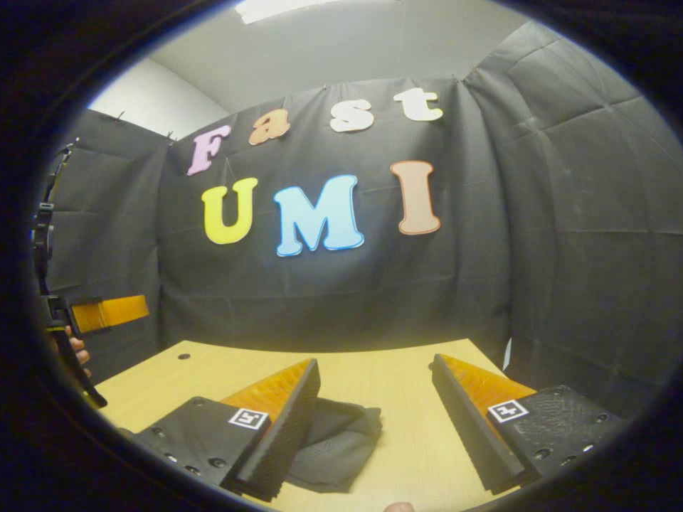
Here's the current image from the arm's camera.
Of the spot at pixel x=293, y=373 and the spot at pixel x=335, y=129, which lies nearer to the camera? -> The spot at pixel x=293, y=373
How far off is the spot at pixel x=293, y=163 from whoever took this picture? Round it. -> About 87 cm
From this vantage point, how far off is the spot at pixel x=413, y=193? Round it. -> About 75 cm
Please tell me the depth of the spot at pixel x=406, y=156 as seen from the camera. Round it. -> About 76 cm
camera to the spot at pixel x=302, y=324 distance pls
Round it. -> About 82 cm
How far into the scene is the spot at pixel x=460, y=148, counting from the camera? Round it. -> About 70 cm
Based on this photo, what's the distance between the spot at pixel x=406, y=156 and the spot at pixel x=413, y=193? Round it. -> About 18 cm
